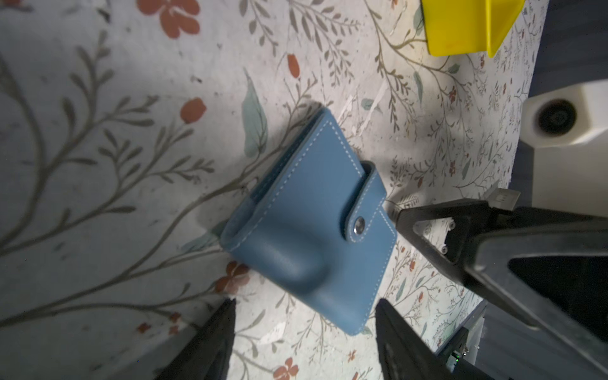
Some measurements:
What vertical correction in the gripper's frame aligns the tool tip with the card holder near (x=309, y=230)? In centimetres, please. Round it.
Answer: 3 cm up
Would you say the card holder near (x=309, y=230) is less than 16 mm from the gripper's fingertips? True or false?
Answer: false
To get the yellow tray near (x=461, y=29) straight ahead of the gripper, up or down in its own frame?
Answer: up
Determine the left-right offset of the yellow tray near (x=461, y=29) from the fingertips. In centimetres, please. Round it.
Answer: 11 cm right
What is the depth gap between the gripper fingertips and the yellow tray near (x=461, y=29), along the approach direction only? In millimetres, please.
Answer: 110 mm
